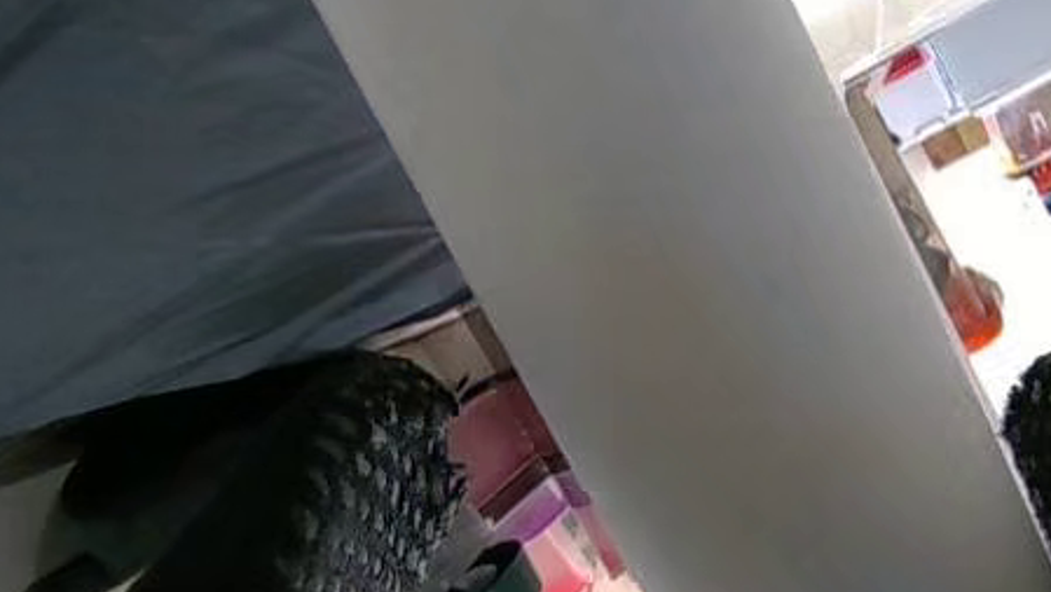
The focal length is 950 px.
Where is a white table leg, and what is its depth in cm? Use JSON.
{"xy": [668, 286], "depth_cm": 8.0}
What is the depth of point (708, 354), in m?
0.08
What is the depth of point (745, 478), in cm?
8.0
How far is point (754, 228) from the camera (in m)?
0.08
